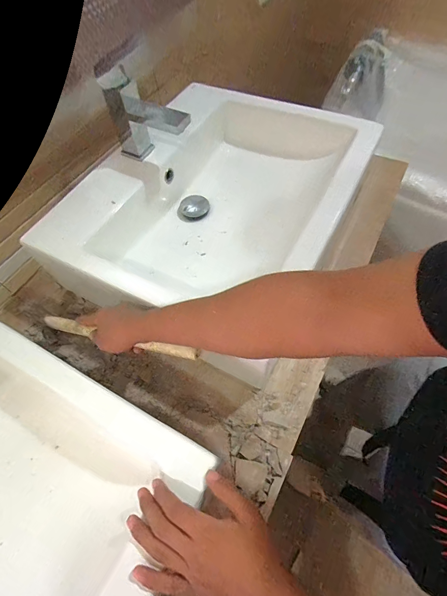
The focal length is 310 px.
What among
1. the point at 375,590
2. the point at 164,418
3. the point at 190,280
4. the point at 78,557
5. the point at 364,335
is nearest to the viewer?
the point at 364,335

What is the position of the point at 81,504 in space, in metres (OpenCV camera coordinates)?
(-0.182, 0.264, 0.397)

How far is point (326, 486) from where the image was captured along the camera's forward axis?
1.056 metres

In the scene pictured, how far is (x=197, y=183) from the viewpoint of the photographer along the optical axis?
2.394 feet

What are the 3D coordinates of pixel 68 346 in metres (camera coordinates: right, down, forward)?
(-0.296, 0.093, 0.595)

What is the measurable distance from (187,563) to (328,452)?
947 mm

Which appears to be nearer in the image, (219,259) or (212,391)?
(212,391)

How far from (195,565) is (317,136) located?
0.762 m

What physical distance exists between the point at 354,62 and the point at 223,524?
1.433 m

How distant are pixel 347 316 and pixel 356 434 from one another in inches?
39.39

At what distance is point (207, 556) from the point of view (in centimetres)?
28.1

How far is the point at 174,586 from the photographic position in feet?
0.929

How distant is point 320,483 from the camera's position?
1099mm

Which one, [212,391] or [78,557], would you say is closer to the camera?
[78,557]

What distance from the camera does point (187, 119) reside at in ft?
1.757

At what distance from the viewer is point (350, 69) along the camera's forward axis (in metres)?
1.121

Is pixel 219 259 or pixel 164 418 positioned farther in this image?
pixel 219 259

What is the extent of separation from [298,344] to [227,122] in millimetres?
697

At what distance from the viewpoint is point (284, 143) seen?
2.449 ft

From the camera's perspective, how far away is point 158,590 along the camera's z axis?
0.920 ft

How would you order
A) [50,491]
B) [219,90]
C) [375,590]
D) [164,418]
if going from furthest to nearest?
1. [375,590]
2. [219,90]
3. [164,418]
4. [50,491]

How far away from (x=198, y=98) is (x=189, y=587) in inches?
35.55

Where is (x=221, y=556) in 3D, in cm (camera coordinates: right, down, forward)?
(-0.2, 23.3, 27.9)
